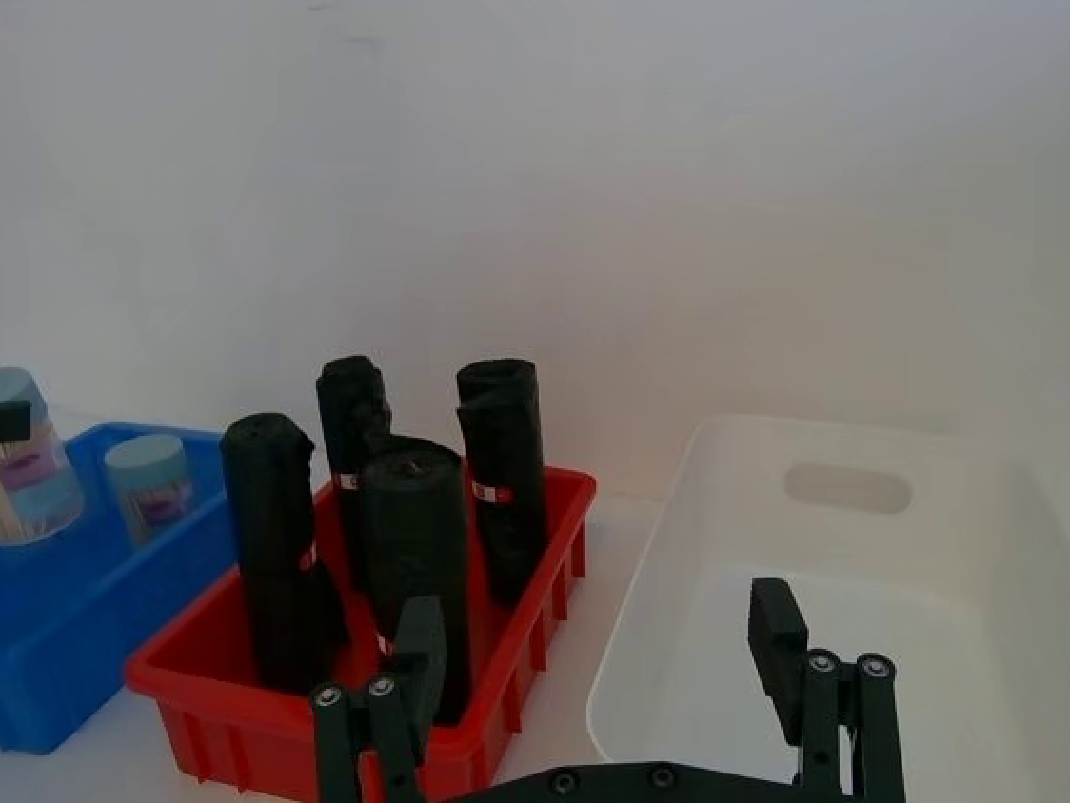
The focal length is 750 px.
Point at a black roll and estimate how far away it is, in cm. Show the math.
Position in the image: (297, 623)
Opposite edges: (239, 561), (313, 548)
Size in the image = √((313 - 239)² + (561 - 548)²) = 75 px
Real size ≈ 3.7 cm
Depth = focal length × real size / size in the image = 750 × 3.7 / 75 = 37.0 cm
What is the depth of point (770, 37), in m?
0.47
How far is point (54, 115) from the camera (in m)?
0.64
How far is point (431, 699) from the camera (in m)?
0.15
